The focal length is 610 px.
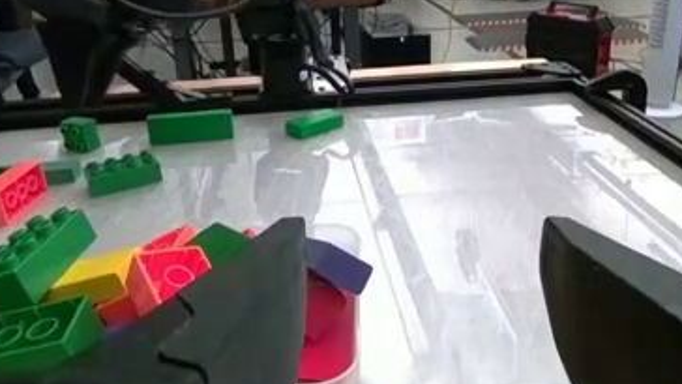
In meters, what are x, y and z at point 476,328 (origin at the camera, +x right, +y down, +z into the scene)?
(0.080, 0.080, 0.367)

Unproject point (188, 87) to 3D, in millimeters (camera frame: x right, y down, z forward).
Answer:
(-200, -138, 806)

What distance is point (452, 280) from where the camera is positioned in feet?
1.36

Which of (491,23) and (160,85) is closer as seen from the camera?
(160,85)

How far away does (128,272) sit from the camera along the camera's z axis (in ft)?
0.93

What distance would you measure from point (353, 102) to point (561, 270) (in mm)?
685

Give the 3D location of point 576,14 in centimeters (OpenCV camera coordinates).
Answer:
(119.5, -90.5, 305.5)

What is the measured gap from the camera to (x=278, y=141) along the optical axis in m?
0.67

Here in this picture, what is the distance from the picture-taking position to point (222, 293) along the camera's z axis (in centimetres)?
7.8

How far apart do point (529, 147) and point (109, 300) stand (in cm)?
45.8

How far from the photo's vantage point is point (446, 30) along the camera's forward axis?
137.04 inches

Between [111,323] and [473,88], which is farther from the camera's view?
[473,88]

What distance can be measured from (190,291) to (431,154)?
1.798 ft

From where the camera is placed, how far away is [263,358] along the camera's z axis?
79 millimetres

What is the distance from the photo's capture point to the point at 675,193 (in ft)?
1.67

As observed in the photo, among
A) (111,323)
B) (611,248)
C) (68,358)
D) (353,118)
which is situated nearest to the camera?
(611,248)

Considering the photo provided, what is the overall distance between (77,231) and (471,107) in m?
0.52

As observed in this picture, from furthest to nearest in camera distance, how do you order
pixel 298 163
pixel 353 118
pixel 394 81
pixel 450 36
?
pixel 450 36
pixel 394 81
pixel 353 118
pixel 298 163

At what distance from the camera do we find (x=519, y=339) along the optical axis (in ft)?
1.16

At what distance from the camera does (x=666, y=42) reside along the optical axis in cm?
272.1

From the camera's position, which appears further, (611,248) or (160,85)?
(160,85)

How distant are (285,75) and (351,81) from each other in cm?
8.5
